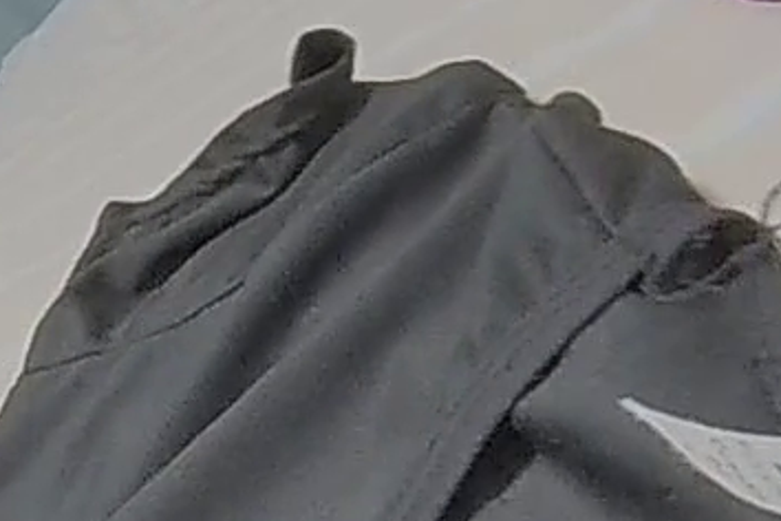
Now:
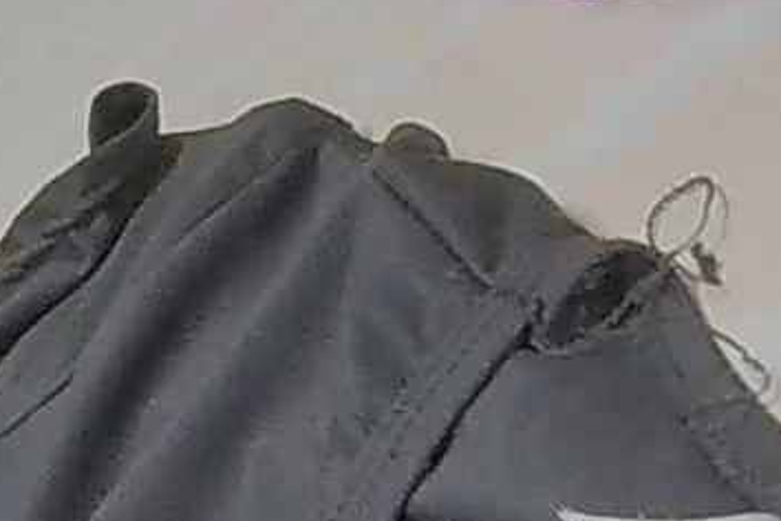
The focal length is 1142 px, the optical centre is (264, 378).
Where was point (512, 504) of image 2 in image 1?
[598, 411]
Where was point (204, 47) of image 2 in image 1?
[406, 5]
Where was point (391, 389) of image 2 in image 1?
[516, 312]
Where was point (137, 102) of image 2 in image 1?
[337, 48]
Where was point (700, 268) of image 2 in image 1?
out of view
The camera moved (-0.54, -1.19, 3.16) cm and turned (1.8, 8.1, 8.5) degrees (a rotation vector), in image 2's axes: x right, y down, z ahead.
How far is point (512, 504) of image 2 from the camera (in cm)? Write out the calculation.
Same point in image 1: (598, 411)
Lens distortion: small
Without the rotation = (598, 411) rotated by (-1.8, -8.1, -8.5) degrees = (433, 409)
Shift in y = 409 - 504 = -95 px
Pixels from centre = 409 - 378 = 31 px
Depth = (focal length * move down - pixels from centre * move ahead) / shift = (1142 * (-1.19) - 31 * 3.16) / (-95) = (-1358.98 - 97.96) / (-95) = -1456.94 / (-95) = 15.3 cm
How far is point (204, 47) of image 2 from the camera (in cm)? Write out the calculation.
Same point in image 1: (406, 5)
Lens distortion: too large to triangulate
Depth ≈ 41.6 cm
